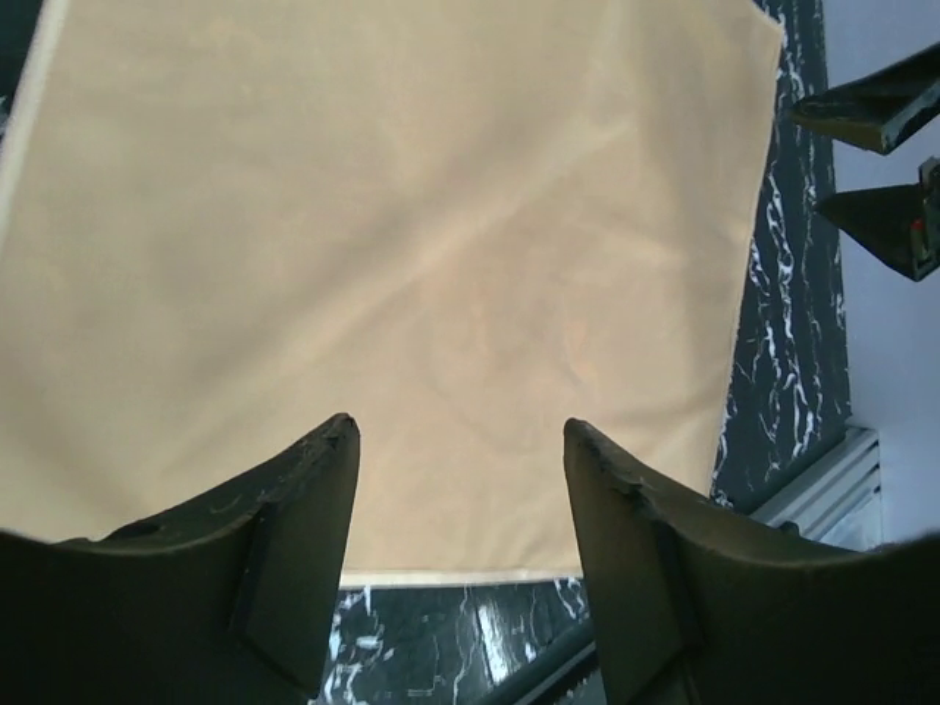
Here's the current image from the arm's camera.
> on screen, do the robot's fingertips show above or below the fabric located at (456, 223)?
below
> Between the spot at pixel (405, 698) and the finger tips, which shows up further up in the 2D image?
the finger tips
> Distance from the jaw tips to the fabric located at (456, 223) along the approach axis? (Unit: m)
0.185
